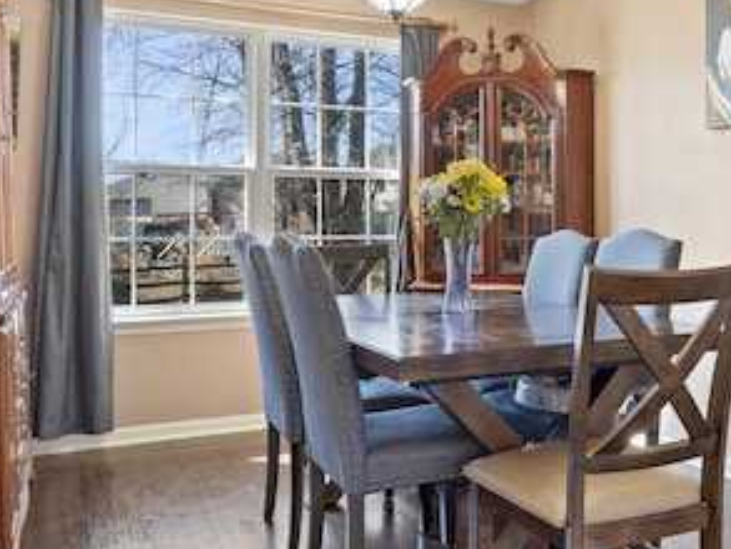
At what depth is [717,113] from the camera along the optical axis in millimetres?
3427

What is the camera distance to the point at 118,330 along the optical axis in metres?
4.43

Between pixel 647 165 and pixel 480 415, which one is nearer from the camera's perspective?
pixel 480 415

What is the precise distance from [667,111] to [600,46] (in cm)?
73

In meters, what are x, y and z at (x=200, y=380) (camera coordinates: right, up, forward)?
(-0.81, -0.54, 4.57)

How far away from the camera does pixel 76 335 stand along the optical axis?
426cm

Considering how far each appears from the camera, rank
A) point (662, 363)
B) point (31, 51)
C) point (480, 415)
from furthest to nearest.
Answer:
1. point (31, 51)
2. point (480, 415)
3. point (662, 363)

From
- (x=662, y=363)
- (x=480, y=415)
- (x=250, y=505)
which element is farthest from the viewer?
(x=250, y=505)

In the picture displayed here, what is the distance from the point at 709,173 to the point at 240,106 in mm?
2505

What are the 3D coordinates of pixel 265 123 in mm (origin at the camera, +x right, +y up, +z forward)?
(-517, 824, 4684)

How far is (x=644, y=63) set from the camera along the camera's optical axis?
3971mm

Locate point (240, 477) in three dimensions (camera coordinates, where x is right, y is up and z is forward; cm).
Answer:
(-50, -86, 378)

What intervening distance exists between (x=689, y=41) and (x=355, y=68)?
197cm

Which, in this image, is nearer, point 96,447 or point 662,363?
point 662,363

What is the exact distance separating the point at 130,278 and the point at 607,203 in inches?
98.3

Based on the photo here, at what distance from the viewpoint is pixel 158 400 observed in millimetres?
4509

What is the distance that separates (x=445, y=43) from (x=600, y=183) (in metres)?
1.20

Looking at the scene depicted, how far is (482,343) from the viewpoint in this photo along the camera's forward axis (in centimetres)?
217

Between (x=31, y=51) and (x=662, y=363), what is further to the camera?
(x=31, y=51)

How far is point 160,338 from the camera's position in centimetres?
451

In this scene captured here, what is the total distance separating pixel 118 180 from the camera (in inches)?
178

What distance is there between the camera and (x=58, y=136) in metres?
4.17

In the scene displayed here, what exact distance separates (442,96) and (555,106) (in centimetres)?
60
